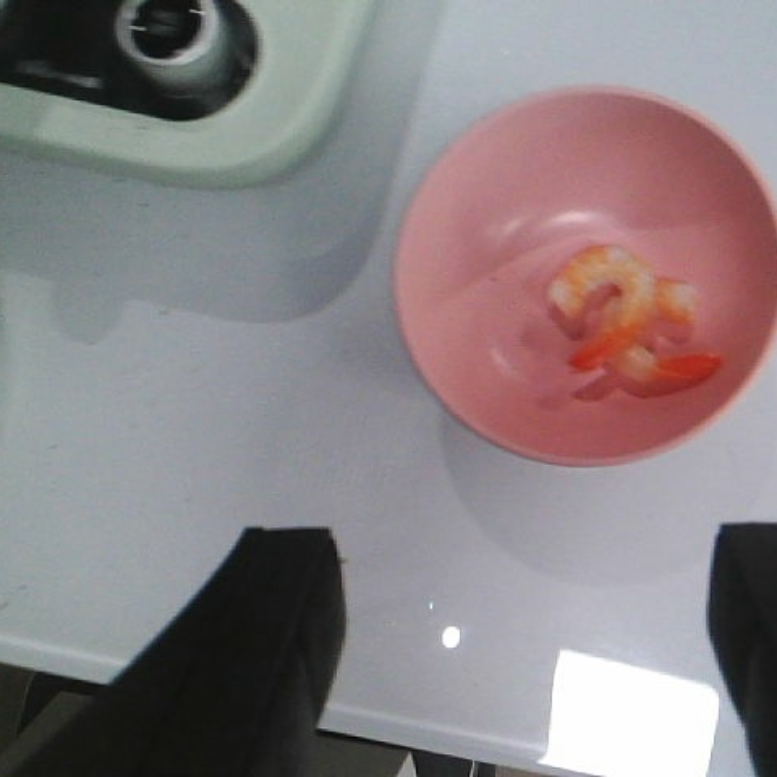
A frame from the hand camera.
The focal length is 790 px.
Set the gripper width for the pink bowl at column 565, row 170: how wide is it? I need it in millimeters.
about 136 mm

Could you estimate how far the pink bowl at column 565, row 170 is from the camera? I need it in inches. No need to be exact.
about 12 in

